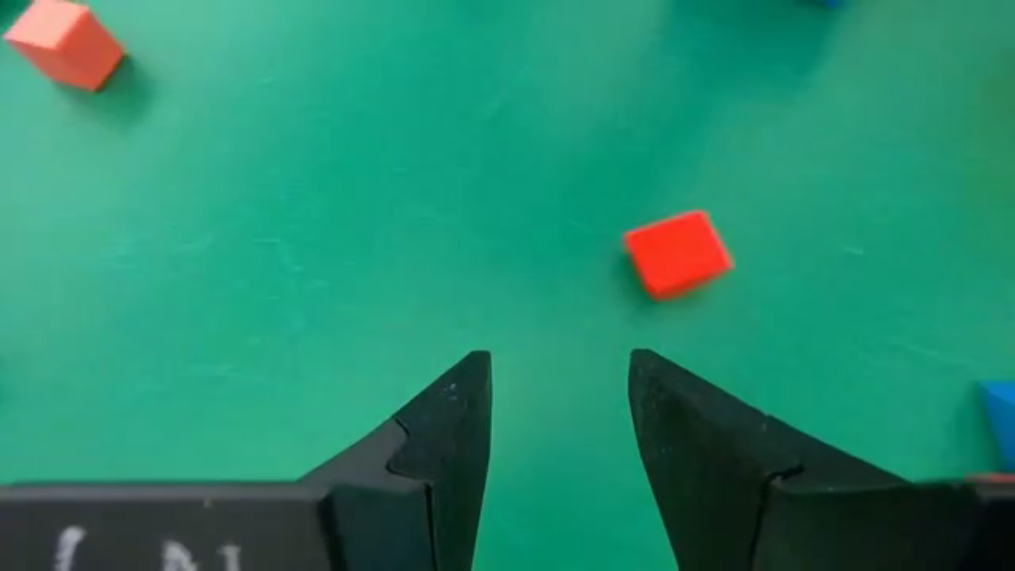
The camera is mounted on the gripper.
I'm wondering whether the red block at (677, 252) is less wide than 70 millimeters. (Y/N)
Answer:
Y
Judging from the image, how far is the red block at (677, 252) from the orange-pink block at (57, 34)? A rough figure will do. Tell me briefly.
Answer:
About 324 millimeters apart.
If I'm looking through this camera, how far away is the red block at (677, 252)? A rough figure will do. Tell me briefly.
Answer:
Around 229 millimeters.
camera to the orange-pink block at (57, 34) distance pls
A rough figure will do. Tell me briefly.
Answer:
Estimated at 257 millimeters.
